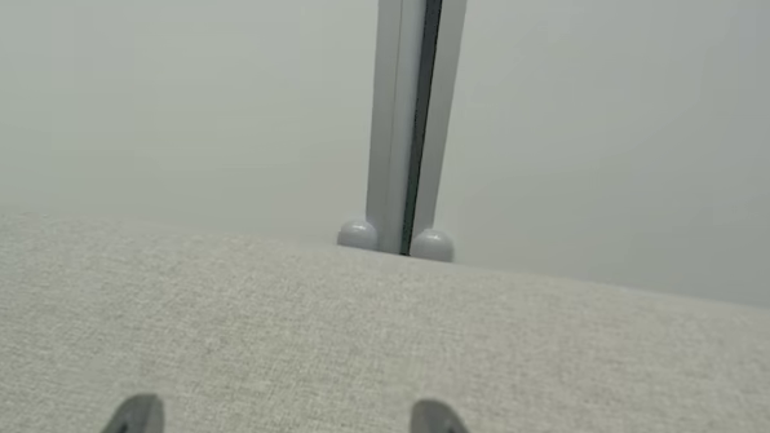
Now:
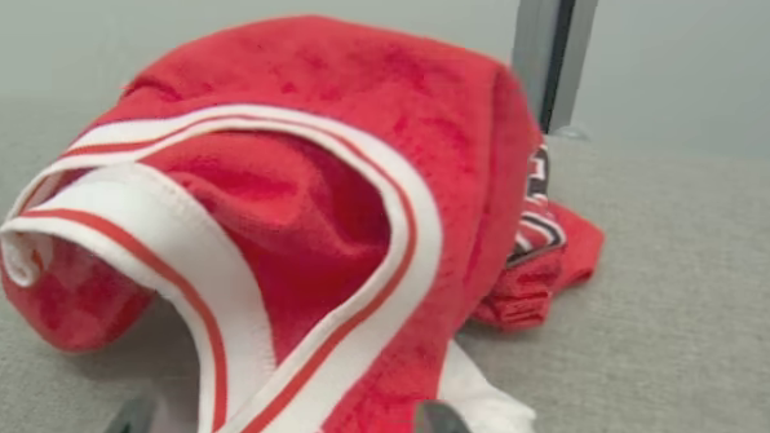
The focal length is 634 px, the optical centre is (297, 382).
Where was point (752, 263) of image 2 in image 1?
out of view
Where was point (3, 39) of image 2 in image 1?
out of view
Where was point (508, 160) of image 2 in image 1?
moved
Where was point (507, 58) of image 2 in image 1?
[362, 162]
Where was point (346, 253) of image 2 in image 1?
moved
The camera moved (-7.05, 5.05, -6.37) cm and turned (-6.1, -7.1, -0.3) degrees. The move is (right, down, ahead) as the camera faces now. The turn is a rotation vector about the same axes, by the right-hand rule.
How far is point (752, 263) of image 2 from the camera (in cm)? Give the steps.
Match in image 1: out of view, so can't triangulate
Depth by eye ≈ 24.9 cm
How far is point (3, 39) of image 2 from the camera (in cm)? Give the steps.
Match in image 1: out of view, so can't triangulate
Depth by eye ≈ 81.4 cm
